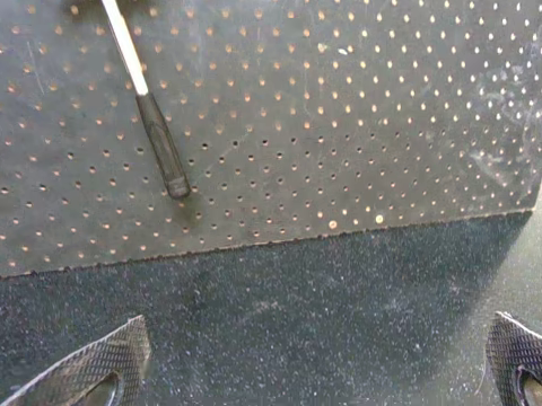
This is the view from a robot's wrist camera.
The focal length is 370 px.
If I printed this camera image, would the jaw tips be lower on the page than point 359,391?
No.

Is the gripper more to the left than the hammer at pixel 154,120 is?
No.

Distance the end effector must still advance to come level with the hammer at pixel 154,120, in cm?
About 21.6 cm.

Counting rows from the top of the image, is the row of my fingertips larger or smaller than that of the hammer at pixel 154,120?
Larger.

